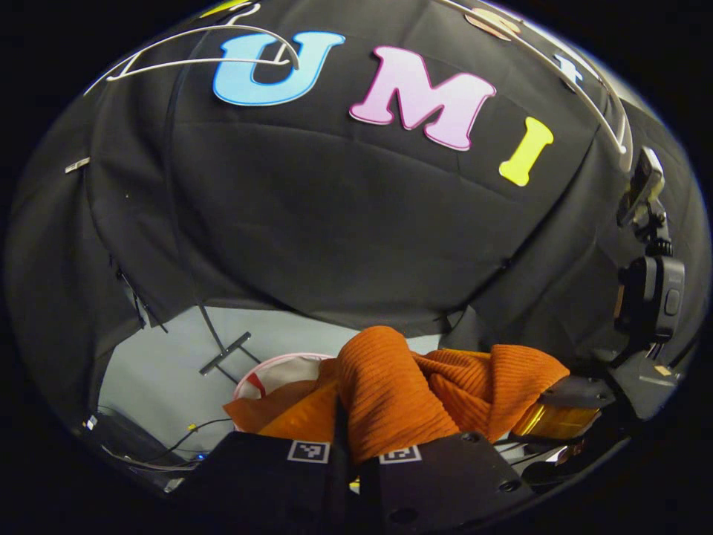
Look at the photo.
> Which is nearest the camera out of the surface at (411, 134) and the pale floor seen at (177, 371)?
the surface at (411, 134)
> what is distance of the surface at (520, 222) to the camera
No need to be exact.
694 millimeters
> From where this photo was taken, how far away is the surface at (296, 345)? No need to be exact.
1040 millimeters
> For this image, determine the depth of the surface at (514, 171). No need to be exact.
544 millimeters
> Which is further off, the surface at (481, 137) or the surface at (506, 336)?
the surface at (506, 336)
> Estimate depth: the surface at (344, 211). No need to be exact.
681 millimeters
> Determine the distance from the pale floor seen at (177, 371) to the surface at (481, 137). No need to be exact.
1501 millimeters
